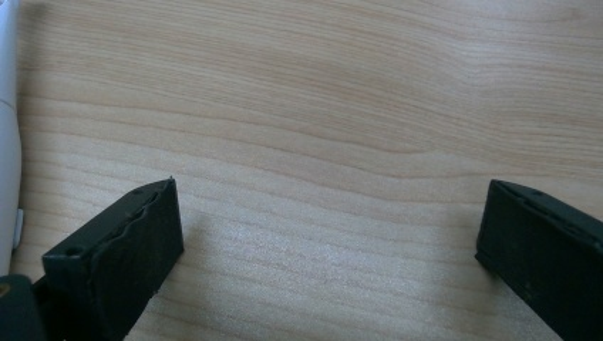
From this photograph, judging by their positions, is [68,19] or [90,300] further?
[68,19]

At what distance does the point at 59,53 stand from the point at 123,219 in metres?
0.119

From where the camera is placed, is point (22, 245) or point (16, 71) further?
point (16, 71)

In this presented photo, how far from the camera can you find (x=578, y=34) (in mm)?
139

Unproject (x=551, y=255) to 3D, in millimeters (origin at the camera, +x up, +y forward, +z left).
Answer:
(-18, 64, -52)

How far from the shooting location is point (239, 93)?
0.125 m

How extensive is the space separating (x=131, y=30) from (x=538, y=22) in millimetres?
189

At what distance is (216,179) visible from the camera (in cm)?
10.7

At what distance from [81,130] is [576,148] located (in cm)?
18.5

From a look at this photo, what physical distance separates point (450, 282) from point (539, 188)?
0.159ft

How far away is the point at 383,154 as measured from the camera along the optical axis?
0.366 ft

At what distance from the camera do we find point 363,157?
111 millimetres

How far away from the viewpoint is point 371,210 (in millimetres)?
102

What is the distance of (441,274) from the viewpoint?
9.3cm

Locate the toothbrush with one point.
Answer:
(7, 142)

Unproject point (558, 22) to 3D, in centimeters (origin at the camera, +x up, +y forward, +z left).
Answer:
(6.9, 14.3, -11.9)

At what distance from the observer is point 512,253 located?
0.073 metres

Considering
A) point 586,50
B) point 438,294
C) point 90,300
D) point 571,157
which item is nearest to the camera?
point 90,300
